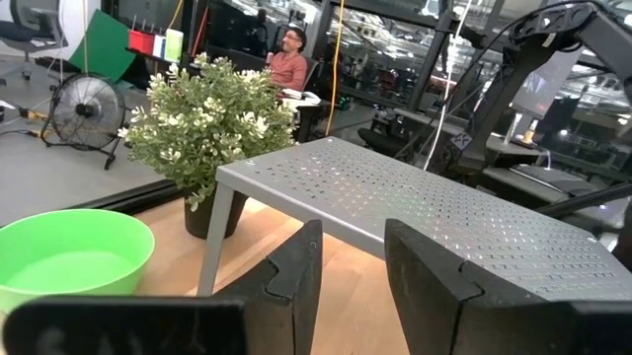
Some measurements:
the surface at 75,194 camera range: 1.83 meters
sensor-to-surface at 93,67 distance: 3.47 meters
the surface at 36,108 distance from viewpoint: 2.66 meters
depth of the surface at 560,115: 2.41 meters
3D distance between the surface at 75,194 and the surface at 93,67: 2.37 meters
